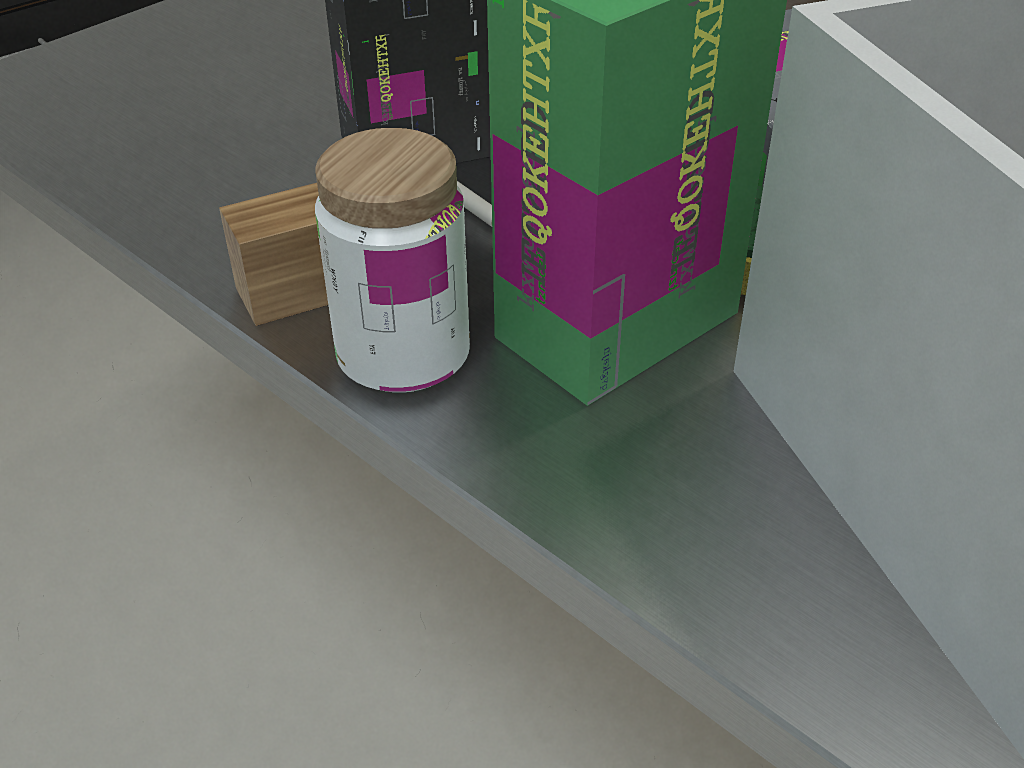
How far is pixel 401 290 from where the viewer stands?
46.1cm

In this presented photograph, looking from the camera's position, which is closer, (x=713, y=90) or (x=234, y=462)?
(x=713, y=90)

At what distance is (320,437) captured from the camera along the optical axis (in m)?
1.378

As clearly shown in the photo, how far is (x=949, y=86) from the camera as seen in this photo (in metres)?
0.435

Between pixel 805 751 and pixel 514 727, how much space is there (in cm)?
73.9

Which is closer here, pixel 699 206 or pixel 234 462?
pixel 699 206

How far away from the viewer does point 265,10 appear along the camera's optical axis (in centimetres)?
80.4

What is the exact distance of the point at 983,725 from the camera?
38.0 centimetres

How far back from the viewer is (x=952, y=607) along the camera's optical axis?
39.0 cm

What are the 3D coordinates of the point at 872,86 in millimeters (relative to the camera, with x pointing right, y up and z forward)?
(116, 95, 367)

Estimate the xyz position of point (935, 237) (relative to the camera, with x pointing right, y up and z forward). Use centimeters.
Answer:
(13.1, 4.5, 35.3)

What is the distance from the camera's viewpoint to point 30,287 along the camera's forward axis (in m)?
1.606

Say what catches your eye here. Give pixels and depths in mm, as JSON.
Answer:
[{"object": "jar", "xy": [394, 258], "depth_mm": 450}]

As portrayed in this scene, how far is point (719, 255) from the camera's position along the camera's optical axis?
50.6 centimetres

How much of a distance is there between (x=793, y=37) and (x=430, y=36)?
0.797 ft

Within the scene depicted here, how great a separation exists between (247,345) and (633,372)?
181mm

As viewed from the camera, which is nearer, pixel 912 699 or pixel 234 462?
pixel 912 699

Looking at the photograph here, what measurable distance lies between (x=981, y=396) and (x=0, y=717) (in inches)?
40.50
